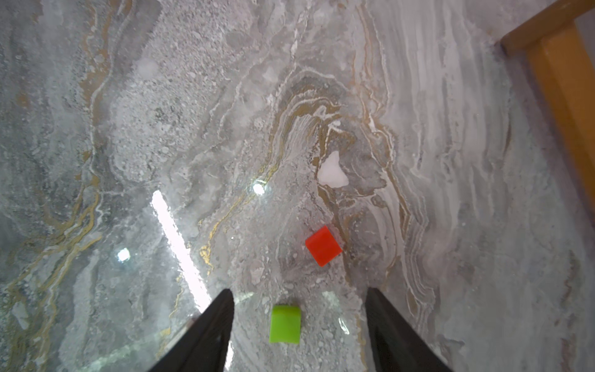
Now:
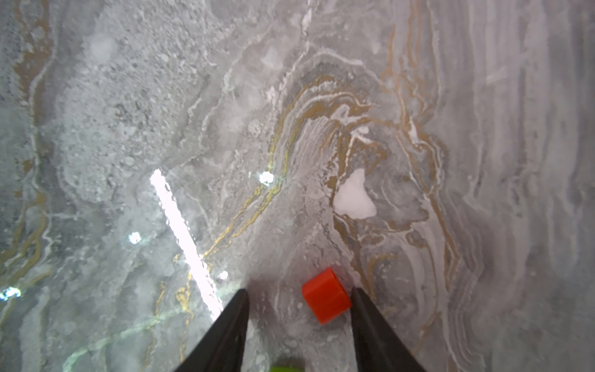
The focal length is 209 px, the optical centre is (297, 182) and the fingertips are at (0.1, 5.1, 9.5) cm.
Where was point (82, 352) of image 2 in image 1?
[124, 301]
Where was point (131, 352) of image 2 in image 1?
[163, 299]
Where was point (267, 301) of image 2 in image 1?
[270, 253]
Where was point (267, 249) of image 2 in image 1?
[269, 212]
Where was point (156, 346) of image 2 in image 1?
[183, 293]
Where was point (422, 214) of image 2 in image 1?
[382, 183]
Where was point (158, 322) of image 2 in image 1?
[185, 274]
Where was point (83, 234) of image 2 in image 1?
[128, 207]
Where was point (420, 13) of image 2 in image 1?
[372, 43]
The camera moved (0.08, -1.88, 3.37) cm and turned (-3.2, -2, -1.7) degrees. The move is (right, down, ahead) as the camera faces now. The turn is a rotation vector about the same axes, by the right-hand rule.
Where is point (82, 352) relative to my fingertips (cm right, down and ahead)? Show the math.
Same point in image 1: (124, 301)
Lens distortion: small
With the camera's turn undone = (124, 301) rotated by (3.2, 2, 1.7) degrees = (137, 278)
Shift in y = 278 − 352 = -74 px
Pixels from centre = 278 − 182 = 96 px
Depth = (focal length × move down − pixels from centre × move ahead) ÷ shift = (209 × (-1.88) − 96 × 3.37) ÷ (-74) = (-392.92 − 323.52) ÷ (-74) = -716.44 ÷ (-74) = 9.7 cm
Right of the camera ≈ -10.0 cm
Down from the camera ≈ 7.4 cm
Offset = (right, down, depth) − fingertips = (-10.0, 7.4, 9.7) − (0.1, 5.1, 9.5) = (-10.1, 2.3, 0.2) cm
Is that point where the fingertips would close? no
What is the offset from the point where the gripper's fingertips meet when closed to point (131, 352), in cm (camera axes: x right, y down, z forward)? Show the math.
Same point in image 1: (163, 299)
Lens distortion: small
With the camera's turn undone = (163, 299) rotated by (3.2, 2, 1.7) degrees = (174, 278)
Shift in y = 278 − 352 = -74 px
Pixels from centre = 278 − 182 = 96 px
Depth = (focal length × move down − pixels from centre × move ahead) ÷ shift = (209 × (-1.88) − 96 × 3.37) ÷ (-74) = (-392.92 − 323.52) ÷ (-74) = -716.44 ÷ (-74) = 9.7 cm
Right of the camera ≈ -7.7 cm
Down from the camera ≈ 7.4 cm
Offset = (right, down, depth) − fingertips = (-7.7, 7.4, 9.7) − (0.1, 5.1, 9.5) = (-7.8, 2.3, 0.2) cm
Is that point where the fingertips would close? no
